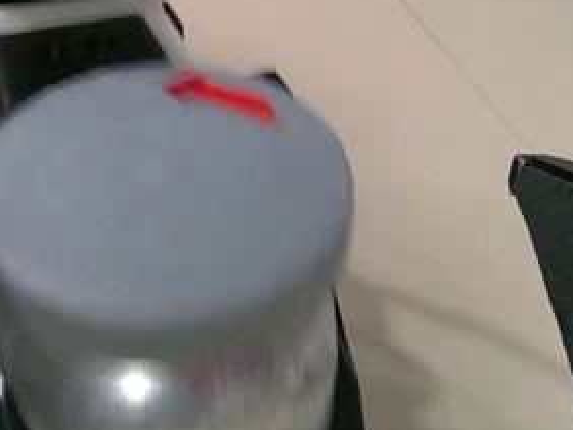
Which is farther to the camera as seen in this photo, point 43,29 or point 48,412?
point 43,29

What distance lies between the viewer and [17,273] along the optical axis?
0.084 metres

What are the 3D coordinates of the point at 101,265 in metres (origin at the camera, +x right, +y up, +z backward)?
(-0.019, -0.005, -0.084)

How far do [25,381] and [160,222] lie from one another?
24 millimetres

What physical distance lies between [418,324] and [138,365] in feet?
0.842

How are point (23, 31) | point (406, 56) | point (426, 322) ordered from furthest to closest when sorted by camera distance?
point (406, 56), point (426, 322), point (23, 31)

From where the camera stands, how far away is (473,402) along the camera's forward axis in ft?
1.009

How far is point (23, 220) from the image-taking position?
0.089m

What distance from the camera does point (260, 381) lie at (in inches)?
3.59

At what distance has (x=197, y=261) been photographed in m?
0.086

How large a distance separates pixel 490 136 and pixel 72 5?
306 millimetres

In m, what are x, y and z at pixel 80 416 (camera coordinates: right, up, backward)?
(-0.022, -0.022, -0.088)

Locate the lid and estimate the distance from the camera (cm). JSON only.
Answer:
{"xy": [156, 189], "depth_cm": 9.2}

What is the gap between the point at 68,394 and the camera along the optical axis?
0.286 feet

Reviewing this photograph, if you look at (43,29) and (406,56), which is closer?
(43,29)

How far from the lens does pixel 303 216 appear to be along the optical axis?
0.092 meters

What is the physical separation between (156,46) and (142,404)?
92 millimetres

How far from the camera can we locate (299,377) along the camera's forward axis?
9.6 centimetres
